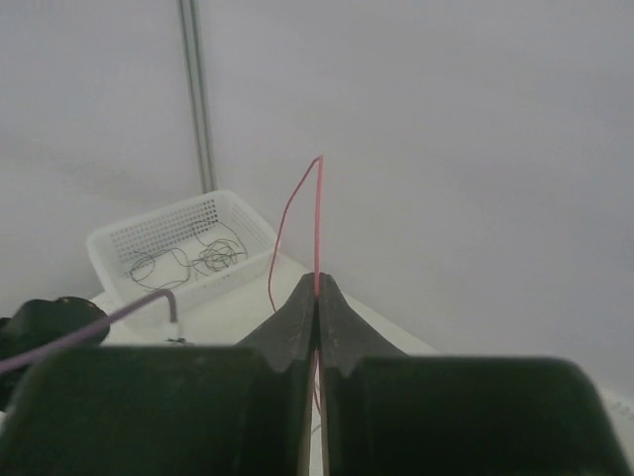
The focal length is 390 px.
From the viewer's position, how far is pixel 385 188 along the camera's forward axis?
677 millimetres

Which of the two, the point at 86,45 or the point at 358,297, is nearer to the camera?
the point at 86,45

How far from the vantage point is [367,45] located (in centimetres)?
57.3

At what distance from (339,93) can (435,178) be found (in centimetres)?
21.2

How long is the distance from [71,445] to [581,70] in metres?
0.553

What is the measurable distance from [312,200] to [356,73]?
0.920 ft

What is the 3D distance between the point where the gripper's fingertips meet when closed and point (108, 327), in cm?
28.0

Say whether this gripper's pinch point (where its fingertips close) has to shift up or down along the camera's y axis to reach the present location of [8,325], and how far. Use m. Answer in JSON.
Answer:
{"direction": "down", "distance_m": 0.054}

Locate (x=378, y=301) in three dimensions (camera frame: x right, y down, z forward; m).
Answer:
(0.131, 0.127, 0.834)

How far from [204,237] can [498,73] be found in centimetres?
74.1

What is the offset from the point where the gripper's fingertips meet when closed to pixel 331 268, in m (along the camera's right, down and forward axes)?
(0.031, 0.039, 0.730)

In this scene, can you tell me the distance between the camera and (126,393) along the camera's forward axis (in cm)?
3.1

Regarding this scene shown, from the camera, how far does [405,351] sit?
788mm

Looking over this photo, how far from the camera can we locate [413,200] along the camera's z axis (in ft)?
2.145

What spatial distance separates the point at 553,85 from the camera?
1.490 feet

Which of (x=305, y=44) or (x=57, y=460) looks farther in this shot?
(x=305, y=44)

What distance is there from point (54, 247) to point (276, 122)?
0.513 meters

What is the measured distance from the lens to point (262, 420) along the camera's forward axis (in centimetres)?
3.8

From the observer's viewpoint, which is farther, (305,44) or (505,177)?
(305,44)

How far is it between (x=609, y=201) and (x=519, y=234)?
0.390 feet

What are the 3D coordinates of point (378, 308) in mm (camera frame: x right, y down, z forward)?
(133, 144, 845)

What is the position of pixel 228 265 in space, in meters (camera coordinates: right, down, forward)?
(-0.211, 0.052, 0.910)

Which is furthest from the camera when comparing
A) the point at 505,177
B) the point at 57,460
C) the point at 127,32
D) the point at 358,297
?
the point at 358,297

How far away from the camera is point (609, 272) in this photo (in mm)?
513

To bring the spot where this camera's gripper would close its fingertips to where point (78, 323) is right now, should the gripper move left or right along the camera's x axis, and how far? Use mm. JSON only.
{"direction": "left", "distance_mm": 207}

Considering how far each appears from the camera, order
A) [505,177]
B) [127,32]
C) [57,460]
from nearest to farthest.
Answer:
[57,460] → [505,177] → [127,32]

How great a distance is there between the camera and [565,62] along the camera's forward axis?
0.437 meters
